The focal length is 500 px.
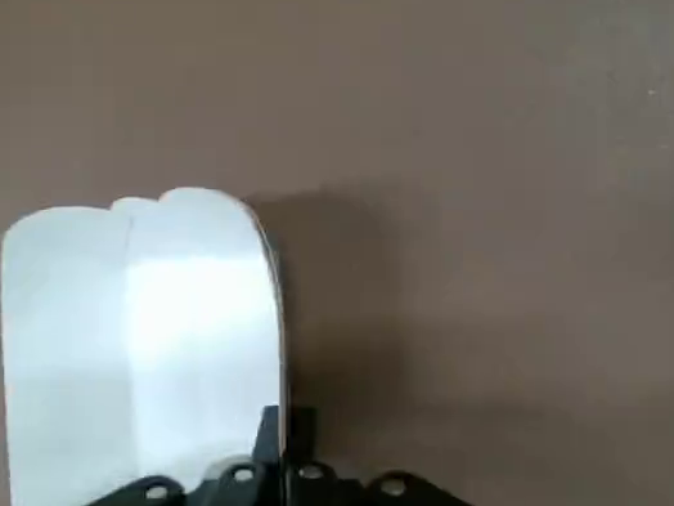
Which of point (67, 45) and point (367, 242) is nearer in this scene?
point (367, 242)

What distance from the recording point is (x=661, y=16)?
0.469ft

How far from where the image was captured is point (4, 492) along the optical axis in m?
0.210

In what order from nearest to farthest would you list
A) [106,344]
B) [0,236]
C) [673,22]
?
[673,22] → [106,344] → [0,236]

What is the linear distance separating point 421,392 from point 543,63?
0.108m

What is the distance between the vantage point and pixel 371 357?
0.545 ft

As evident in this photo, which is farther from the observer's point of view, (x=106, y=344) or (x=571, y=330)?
(x=106, y=344)

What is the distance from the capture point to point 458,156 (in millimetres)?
158

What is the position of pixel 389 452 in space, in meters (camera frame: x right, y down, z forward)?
(0.017, 0.066, 0.164)

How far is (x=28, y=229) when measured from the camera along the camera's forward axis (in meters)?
0.185

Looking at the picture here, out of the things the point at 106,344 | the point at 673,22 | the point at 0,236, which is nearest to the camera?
the point at 673,22

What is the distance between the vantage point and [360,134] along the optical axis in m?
0.167

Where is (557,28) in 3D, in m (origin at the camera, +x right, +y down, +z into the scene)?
(0.066, -0.067, 0.150)

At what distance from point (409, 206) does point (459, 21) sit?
6.0 centimetres

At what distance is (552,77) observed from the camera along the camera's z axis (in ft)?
0.495

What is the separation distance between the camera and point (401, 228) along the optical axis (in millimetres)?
163

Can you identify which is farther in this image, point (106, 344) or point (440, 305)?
point (106, 344)

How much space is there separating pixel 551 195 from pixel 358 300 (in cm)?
6.8

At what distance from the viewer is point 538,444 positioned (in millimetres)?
152

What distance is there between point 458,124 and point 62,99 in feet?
0.522

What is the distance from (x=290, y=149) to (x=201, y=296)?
61 millimetres

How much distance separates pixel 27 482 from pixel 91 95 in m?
0.152

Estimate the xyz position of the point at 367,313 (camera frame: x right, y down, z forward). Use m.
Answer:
(0.010, 0.020, 0.166)
